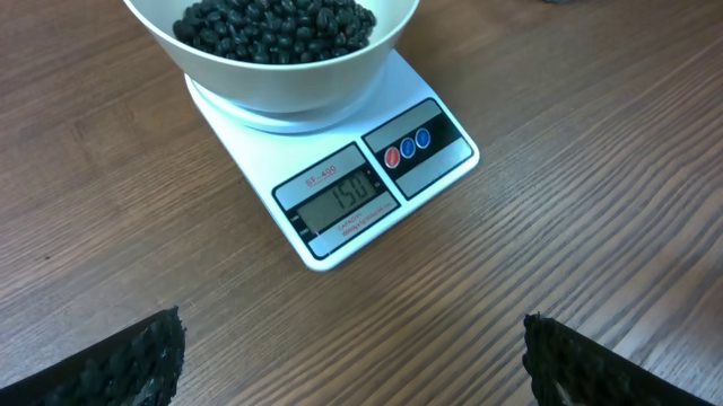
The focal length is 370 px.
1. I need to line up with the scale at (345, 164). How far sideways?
1.1 centimeters to the left
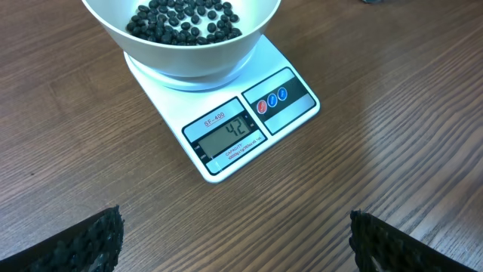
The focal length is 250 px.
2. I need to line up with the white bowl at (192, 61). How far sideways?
3.8 centimeters to the left
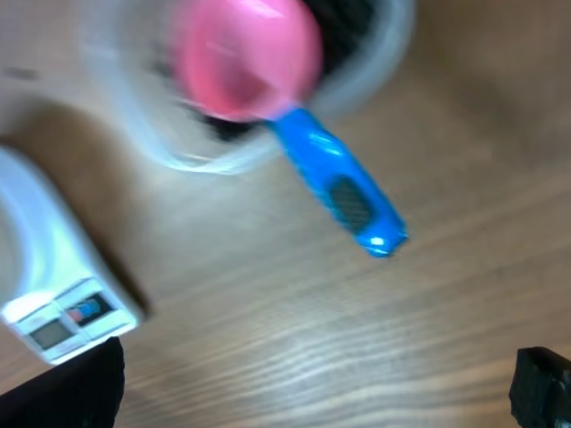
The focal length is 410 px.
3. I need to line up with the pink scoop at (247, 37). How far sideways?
4.0 centimeters to the left
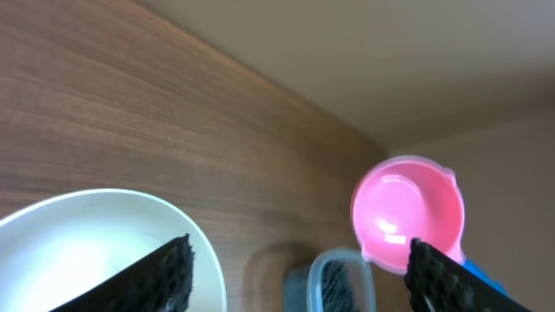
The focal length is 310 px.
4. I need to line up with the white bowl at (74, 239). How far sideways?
16.0 centimeters to the left
